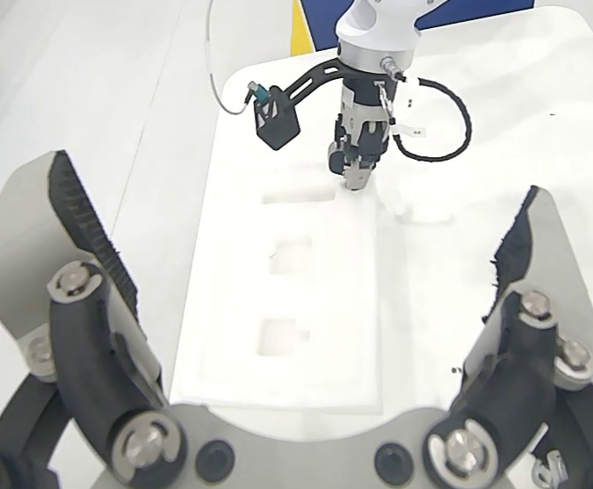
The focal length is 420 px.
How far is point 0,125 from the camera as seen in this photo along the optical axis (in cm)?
194.3

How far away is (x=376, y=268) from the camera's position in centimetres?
46.0

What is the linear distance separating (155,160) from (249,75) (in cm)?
94.3

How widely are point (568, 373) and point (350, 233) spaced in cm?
40.8

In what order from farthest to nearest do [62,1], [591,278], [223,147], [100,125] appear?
[62,1], [100,125], [223,147], [591,278]

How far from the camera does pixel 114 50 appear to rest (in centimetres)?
197.1

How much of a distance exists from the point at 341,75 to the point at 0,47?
9.448 ft

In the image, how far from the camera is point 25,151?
179.9 centimetres

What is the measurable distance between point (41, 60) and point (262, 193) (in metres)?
2.275

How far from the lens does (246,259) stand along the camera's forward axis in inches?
20.22

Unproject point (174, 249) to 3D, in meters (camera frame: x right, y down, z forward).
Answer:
(-0.385, 0.015, 1.358)

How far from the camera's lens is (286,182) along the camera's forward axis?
21.53 inches

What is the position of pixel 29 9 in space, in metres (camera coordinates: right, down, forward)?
(-1.754, -1.509, 2.495)

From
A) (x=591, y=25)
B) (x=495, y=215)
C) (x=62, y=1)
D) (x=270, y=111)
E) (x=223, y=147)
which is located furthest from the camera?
(x=62, y=1)

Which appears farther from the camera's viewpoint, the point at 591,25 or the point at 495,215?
the point at 591,25

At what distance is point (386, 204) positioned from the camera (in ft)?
1.735

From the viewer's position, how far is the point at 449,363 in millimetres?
432

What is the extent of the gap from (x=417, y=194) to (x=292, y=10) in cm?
158.0

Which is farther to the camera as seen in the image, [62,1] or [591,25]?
[62,1]

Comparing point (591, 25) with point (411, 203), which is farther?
point (591, 25)

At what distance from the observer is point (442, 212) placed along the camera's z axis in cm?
50.4

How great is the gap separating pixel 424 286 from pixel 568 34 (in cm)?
45.2

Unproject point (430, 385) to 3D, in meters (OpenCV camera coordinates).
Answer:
(0.129, 0.135, 0.429)
